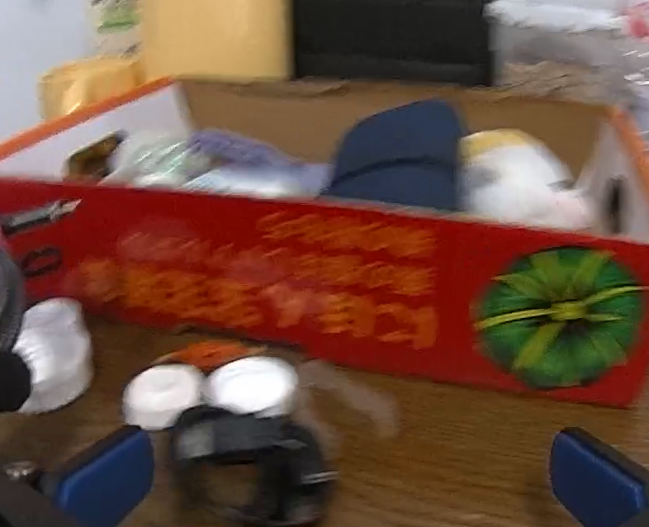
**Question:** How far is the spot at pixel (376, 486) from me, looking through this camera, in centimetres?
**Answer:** 18.4 centimetres

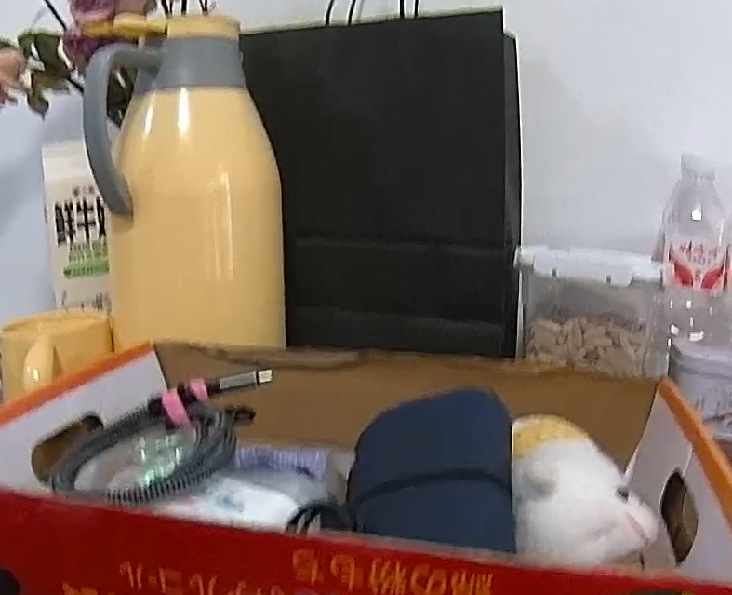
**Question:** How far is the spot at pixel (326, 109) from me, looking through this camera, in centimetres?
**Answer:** 59.9 centimetres

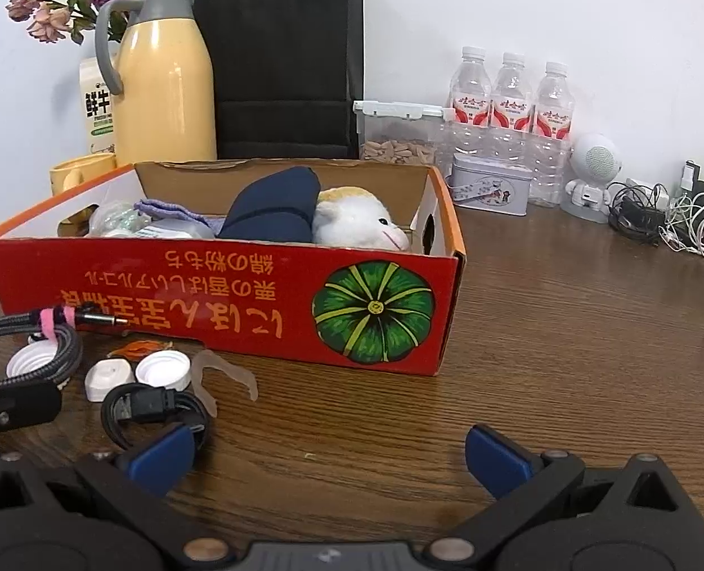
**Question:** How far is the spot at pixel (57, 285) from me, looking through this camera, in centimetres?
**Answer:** 22.1 centimetres

